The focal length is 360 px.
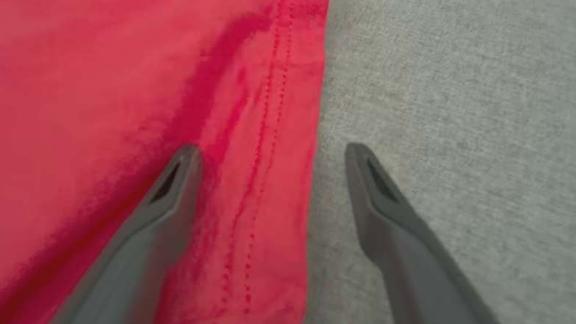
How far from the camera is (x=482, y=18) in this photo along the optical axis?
6.67 inches

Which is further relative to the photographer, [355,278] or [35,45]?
[35,45]

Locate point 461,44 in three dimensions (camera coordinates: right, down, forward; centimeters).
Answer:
(7.6, -5.2, 16.1)

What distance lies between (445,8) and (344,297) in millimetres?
140

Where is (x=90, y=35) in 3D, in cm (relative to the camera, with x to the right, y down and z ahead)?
(-8.7, -5.6, 14.9)

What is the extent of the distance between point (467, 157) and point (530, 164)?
21mm

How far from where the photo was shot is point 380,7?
171 mm

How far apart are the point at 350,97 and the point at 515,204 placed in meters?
0.065

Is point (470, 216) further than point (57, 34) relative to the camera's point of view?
No

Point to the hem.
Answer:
(296, 83)

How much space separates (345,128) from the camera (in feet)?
0.448

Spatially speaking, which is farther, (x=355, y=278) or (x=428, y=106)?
(x=428, y=106)

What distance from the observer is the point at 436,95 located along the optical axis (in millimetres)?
147

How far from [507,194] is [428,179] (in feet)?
0.083

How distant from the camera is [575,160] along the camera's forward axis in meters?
0.134

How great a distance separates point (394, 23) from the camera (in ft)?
0.545

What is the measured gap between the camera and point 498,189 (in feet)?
0.417

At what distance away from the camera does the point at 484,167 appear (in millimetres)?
131
